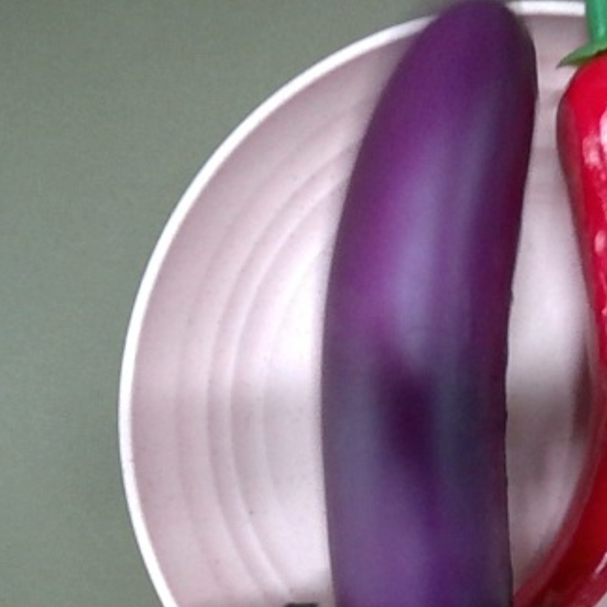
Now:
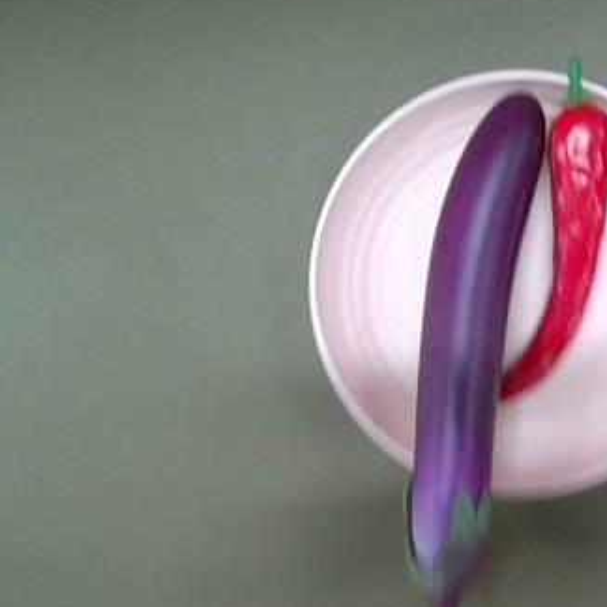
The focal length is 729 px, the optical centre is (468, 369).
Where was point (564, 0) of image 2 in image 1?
out of view
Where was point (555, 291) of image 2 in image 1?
out of view
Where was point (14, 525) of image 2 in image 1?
out of view
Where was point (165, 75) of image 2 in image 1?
out of view
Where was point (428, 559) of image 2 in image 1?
out of view
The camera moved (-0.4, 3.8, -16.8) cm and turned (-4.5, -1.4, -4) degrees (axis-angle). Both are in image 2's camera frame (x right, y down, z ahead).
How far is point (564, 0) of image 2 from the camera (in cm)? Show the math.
Match in image 1: out of view, so can't triangulate
Depth by eye ≈ 34.6 cm
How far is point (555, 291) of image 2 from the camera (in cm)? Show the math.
Match in image 1: out of view, so can't triangulate
Depth by eye ≈ 34.0 cm
